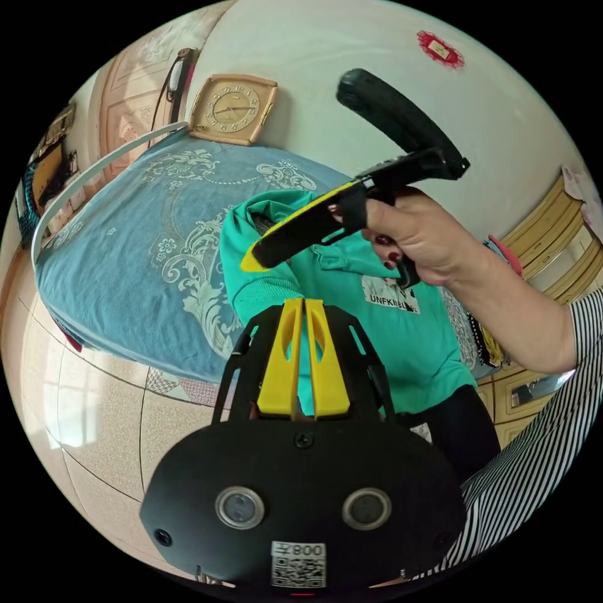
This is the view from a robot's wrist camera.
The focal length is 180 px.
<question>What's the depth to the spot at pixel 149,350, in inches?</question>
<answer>About 12.4 inches.</answer>
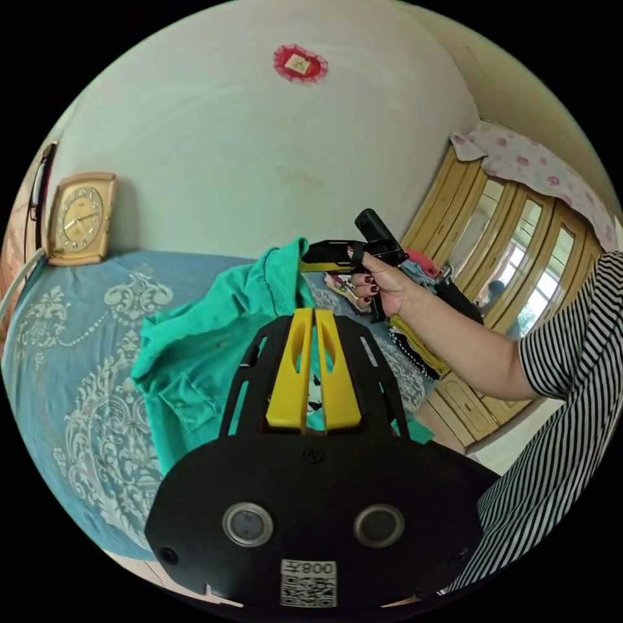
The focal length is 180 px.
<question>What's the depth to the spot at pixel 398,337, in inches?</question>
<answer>About 48.1 inches.</answer>
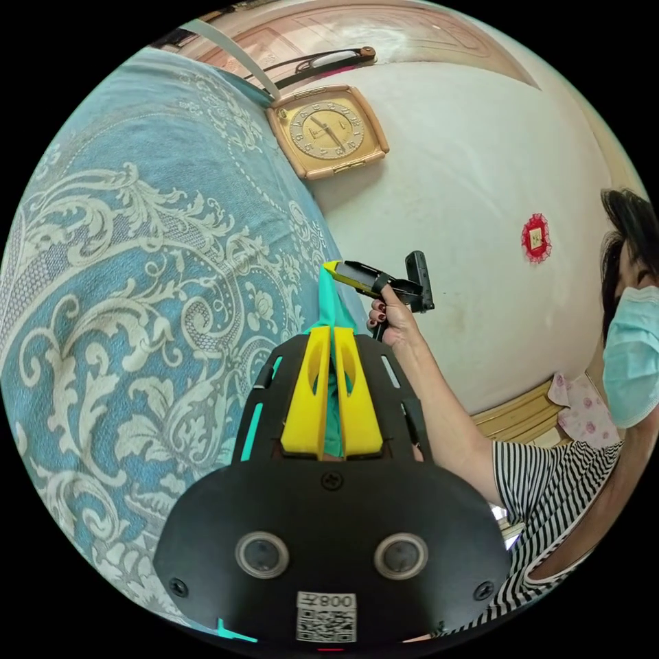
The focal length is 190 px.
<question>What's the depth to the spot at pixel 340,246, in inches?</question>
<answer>About 45.1 inches.</answer>
